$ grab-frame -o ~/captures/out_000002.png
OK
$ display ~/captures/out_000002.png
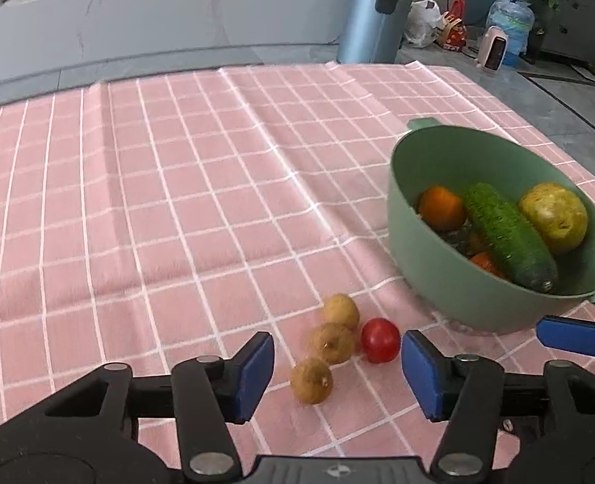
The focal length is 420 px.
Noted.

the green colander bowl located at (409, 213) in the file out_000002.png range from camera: 10.4 inches
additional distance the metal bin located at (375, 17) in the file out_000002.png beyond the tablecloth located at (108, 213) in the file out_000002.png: 44.5 inches
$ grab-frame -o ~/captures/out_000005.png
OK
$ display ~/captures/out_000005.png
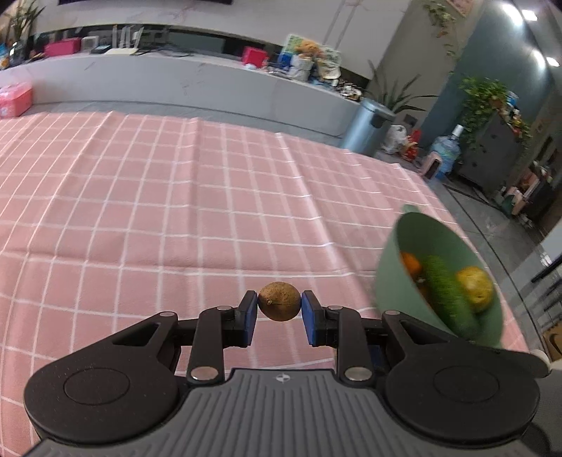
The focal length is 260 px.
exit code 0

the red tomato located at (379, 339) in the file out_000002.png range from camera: 10.5 inches
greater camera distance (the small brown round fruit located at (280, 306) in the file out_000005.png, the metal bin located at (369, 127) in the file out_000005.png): The metal bin
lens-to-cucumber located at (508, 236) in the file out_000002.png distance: 10.1 inches
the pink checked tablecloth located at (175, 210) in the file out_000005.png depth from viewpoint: 11.5 inches
